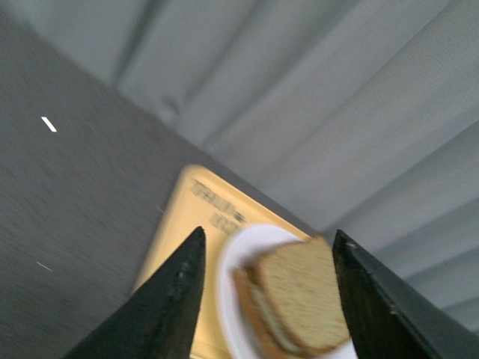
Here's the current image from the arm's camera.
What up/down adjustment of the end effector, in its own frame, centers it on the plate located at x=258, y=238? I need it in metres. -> 0.168 metres down
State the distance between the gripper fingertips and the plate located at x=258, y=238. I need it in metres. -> 0.262 metres
